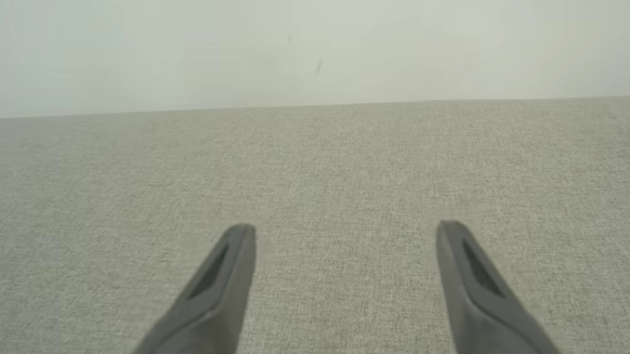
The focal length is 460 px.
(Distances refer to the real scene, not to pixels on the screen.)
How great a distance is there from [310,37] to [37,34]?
0.367 meters

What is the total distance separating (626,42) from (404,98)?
0.870 ft

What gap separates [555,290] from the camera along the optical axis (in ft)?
0.649

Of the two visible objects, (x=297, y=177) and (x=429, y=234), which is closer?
(x=429, y=234)

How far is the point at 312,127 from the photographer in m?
0.394

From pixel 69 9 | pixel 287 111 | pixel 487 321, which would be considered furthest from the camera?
pixel 69 9

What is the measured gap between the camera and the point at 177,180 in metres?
0.329

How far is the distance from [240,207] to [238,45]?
0.377 meters

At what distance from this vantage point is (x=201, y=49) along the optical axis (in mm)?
625

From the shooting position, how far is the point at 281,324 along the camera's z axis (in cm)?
20.4

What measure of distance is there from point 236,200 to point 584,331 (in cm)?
20.7

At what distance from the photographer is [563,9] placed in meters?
0.513

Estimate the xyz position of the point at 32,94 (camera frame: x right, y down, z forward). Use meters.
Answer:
(-0.395, -0.114, 0.698)

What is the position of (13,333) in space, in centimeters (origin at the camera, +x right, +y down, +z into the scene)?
(-14.2, 7.4, 22.2)

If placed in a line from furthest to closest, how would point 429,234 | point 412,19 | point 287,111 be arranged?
point 412,19 > point 287,111 > point 429,234

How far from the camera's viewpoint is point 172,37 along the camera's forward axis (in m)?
0.625

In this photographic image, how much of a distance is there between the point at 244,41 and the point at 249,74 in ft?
0.135

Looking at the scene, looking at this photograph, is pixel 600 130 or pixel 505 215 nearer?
pixel 505 215

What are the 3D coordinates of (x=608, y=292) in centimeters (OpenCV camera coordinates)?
(13.5, 5.2, 19.3)

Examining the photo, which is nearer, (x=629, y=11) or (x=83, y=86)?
(x=629, y=11)

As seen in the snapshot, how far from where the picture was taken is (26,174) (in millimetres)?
363

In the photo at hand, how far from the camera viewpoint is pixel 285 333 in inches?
7.84

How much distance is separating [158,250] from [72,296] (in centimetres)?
4.7
